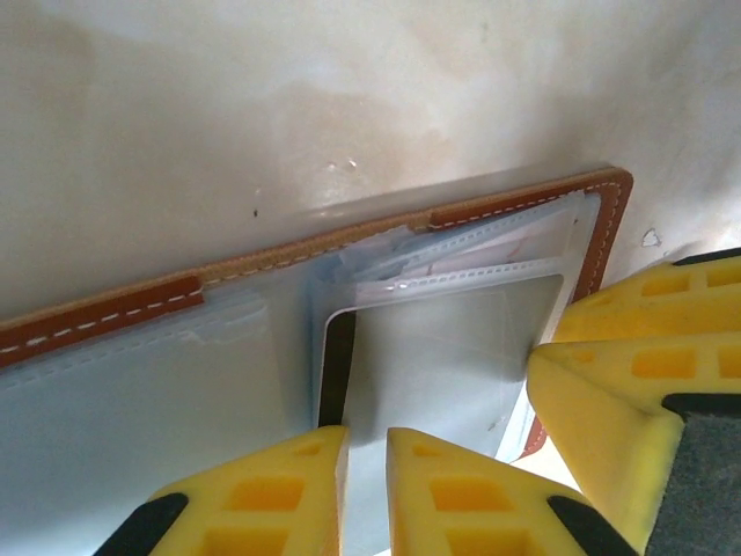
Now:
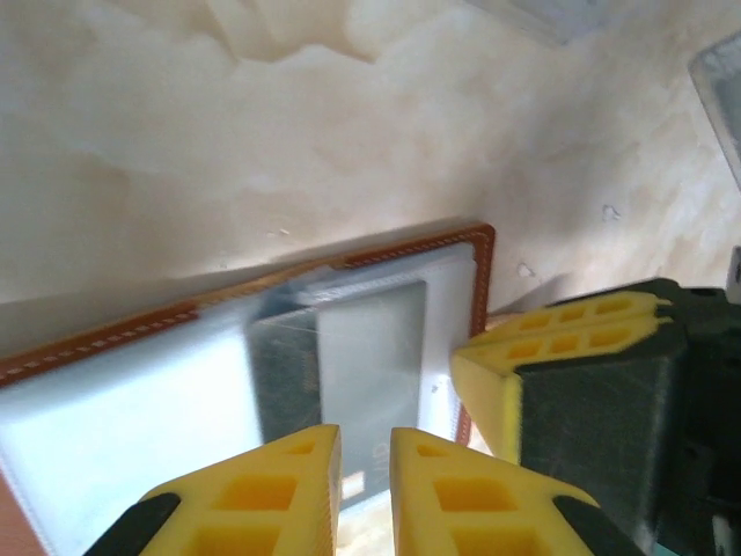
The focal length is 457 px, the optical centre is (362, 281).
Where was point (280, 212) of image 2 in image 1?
[350, 131]
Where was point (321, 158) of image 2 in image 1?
[420, 42]
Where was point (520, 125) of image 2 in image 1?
[703, 18]
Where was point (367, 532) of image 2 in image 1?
hidden
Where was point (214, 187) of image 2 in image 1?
[246, 77]
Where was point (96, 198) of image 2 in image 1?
[32, 81]
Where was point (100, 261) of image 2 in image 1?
[49, 198]
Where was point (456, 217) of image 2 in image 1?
[589, 158]
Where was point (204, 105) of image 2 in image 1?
out of view
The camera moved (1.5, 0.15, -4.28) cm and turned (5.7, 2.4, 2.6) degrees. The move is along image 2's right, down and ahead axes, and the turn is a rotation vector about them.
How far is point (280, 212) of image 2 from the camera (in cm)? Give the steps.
Match in image 1: (350, 131)
Lens distortion: small
Without the rotation = (350, 131) rotated by (-5.7, -2.4, -2.6) degrees = (326, 181)
Parallax in x = 326 - 280 = 46 px
Pixels from centre = 326 - 362 = -36 px
Depth = (focal length * move right - pixels from centre * move ahead) / parallax = (457 * 1.5 - (-36) * (-4.28)) / 46 = (685.5 - 154.08) / 46 = 531.42 / 46 = 11.6 cm
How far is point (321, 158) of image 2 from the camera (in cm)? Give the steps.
Match in image 1: (420, 42)
Lens distortion: small
Without the rotation = (420, 42) rotated by (-5.7, -2.4, -2.6) degrees = (389, 96)
Parallax in x = 389 - 321 = 68 px
Pixels from centre = 389 - 362 = 27 px
Depth = (focal length * move right - pixels from centre * move ahead) / parallax = (457 * 1.5 - 27 * (-4.28)) / 68 = (685.5 - (-115.56)) / 68 = 801.06 / 68 = 11.8 cm
